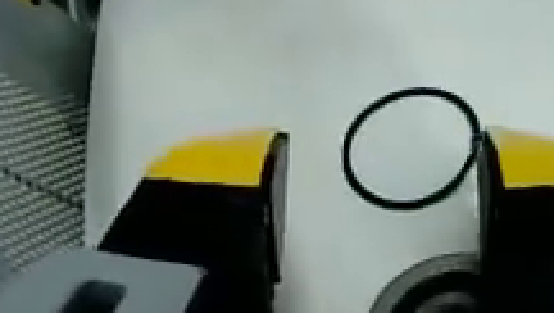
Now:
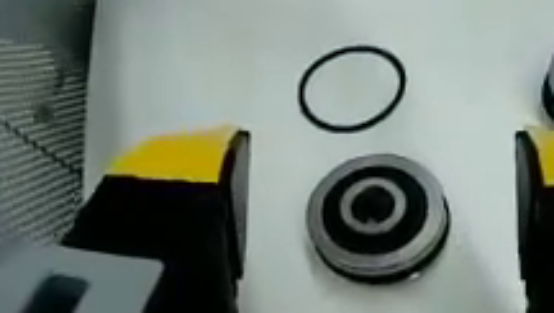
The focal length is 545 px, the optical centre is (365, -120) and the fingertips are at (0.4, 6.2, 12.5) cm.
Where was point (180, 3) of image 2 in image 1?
[189, 10]
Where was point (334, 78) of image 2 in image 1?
[386, 128]
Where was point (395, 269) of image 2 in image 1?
out of view
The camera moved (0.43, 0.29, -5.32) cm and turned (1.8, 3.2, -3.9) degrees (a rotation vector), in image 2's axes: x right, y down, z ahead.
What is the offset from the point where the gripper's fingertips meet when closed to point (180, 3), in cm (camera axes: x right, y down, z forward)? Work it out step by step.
In image 1: (189, 10)
Lens distortion: large, but it mostly cancels out here
Corrected for the turn = (189, 10) rotated by (-1.8, -3.2, 3.9) degrees = (144, 17)
Parallax in x = 144 - 180 = -36 px
Pixels from centre = 144 - 365 = -221 px
Depth = (focal length × move right - pixels from centre × move ahead) / parallax = (545 × 0.43 - (-221) × (-5.32)) / (-36) = (234.35 - 1175.72) / (-36) = -941.37 / (-36) = 26.1 cm
Right of the camera ≈ -9.3 cm
Down from the camera ≈ 6.3 cm
Offset = (right, down, depth) - fingertips = (-9.3, 6.3, 26.1) - (0.4, 6.2, 12.5) = (-9.7, 0.1, 13.6) cm
If I closed now, would that point be between the fingertips? no
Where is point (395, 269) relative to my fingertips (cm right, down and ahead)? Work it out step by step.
In image 1: out of view, so can't triangulate
Depth by eye ≈ 12.1 cm
Right of the camera ≈ 0.8 cm
Down from the camera ≈ 10.6 cm
Offset = (right, down, depth) - fingertips = (0.8, 10.6, 12.1) - (0.4, 6.2, 12.5) = (0.4, 4.4, -0.4) cm
If I closed now, would that point be between the fingertips? no
